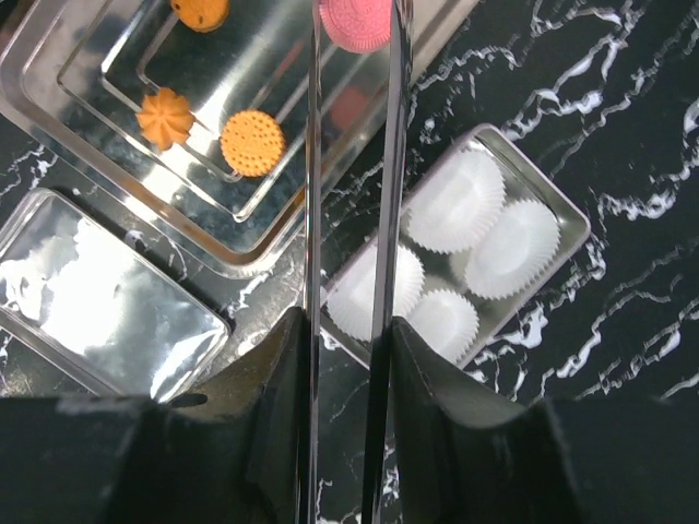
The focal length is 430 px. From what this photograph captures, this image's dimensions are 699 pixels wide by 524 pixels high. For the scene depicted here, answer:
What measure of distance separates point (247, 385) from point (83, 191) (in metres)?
0.337

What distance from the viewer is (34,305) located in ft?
1.160

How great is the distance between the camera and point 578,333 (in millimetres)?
377

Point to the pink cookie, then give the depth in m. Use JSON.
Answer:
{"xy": [355, 22], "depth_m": 0.199}

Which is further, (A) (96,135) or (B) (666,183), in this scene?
(B) (666,183)

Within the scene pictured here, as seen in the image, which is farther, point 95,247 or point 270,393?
point 95,247

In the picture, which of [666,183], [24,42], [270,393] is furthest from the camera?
[666,183]

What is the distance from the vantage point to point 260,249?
35.0 cm

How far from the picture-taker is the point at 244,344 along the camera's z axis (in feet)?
1.206

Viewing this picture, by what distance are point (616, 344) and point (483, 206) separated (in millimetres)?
189

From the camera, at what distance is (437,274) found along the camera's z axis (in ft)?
1.110

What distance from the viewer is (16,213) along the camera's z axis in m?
0.334

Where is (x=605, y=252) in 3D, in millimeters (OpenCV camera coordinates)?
(217, -12, 365)

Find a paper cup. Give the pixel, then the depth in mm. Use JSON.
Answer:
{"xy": [458, 198], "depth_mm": 321}

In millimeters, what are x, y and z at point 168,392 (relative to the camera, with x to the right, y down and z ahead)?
(-162, 110, 372)

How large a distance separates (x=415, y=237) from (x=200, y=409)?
0.276 m

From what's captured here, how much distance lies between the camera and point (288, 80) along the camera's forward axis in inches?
13.06

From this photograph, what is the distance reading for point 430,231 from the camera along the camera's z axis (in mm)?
327

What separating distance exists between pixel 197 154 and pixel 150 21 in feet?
0.338
